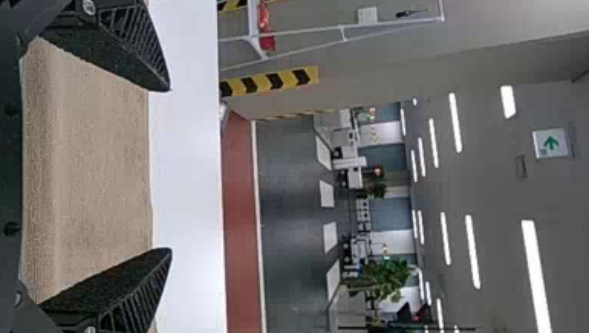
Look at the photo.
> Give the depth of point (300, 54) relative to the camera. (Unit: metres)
Looks like 2.270 metres.
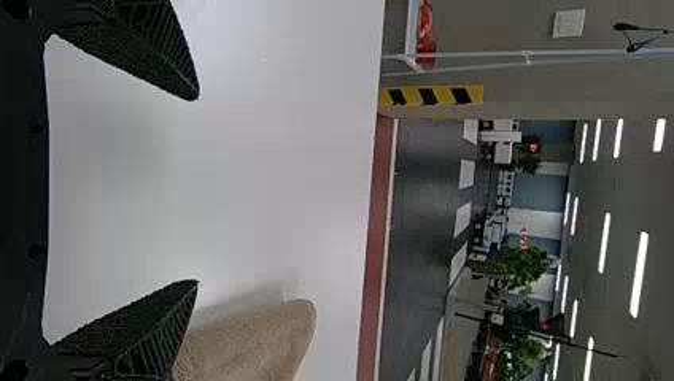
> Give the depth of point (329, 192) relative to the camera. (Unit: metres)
Looks like 0.474 metres.
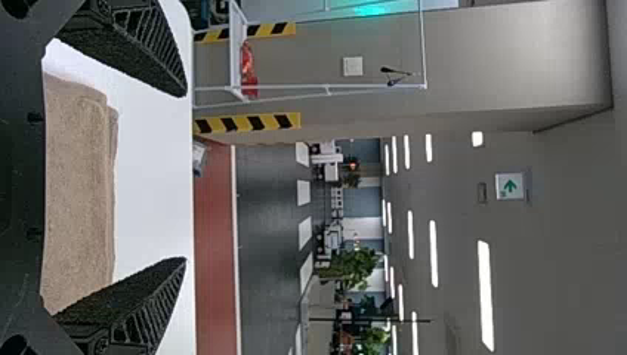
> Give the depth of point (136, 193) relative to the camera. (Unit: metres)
Looks like 0.469 metres.
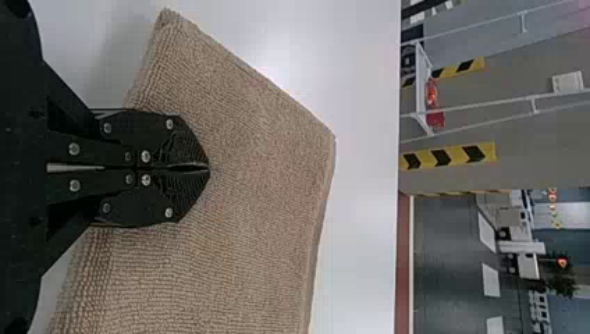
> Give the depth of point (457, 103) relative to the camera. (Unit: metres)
Looks like 2.055 metres.
